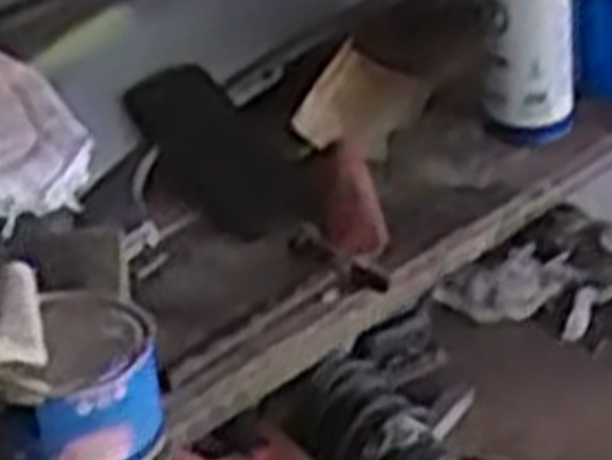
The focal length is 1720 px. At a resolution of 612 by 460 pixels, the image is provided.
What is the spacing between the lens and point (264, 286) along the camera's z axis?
1420 mm

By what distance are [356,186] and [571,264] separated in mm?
832

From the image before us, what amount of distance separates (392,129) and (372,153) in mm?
29

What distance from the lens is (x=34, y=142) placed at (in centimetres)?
141.7

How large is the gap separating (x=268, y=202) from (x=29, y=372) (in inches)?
14.99

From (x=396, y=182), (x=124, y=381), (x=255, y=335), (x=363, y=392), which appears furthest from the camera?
(x=363, y=392)

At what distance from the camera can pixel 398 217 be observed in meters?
1.49

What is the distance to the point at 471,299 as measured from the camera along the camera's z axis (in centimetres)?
211.3

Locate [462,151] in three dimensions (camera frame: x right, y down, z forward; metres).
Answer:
(0.149, -0.075, 1.642)

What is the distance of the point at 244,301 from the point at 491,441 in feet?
1.99

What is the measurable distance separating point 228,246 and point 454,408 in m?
0.53

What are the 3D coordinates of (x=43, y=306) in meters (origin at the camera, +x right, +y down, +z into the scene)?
(-0.190, 0.056, 1.277)

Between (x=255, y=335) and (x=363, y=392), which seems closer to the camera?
(x=255, y=335)

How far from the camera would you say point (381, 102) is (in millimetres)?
1608

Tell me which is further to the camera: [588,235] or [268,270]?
[588,235]

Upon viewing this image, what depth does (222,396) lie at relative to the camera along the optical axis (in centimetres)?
132.5

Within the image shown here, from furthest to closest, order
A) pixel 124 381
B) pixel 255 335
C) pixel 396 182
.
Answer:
pixel 396 182 → pixel 255 335 → pixel 124 381

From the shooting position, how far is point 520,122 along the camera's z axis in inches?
63.19

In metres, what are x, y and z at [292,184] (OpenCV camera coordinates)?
(-0.012, -0.040, 1.547)

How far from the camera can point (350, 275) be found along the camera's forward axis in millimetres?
1409

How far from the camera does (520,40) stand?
5.052ft

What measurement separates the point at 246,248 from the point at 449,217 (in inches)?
6.91

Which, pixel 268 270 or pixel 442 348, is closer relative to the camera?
pixel 268 270
